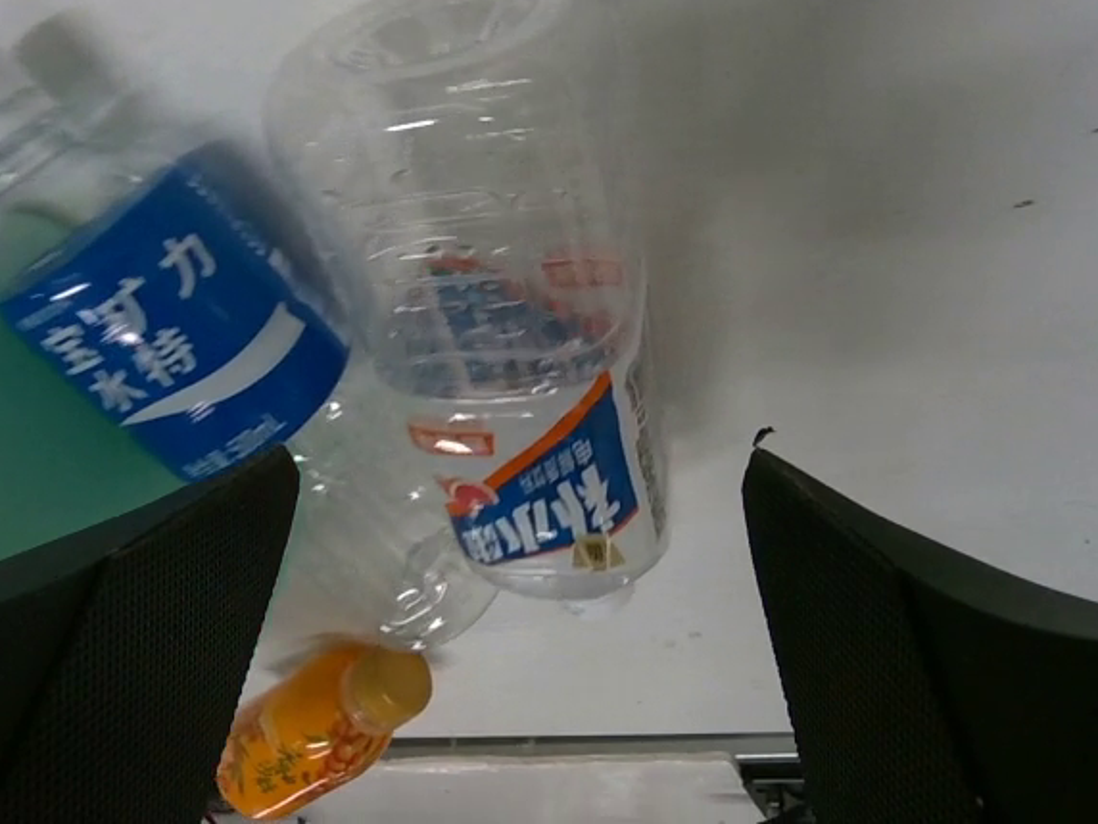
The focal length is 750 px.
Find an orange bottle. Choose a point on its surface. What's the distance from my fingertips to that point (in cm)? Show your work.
Where the fingertips would meet: at (517, 458), depth ~ 14.9 cm
Orange bottle: at (325, 723), depth ~ 37.1 cm
Ahead = object depth - fingertip depth = 37.1 - 14.9 = 22.2 cm
Right of the fingertips ~ -10.5 cm
Down from the fingertips ~ 15.6 cm
Total distance = sqrt(ahead**2 + right**2 + down**2) = sqrt(22.2**2 + (-10.5)**2 + 15.6**2) = 29.1 cm
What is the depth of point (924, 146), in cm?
17.6
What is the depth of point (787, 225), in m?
0.195
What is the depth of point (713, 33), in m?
0.165
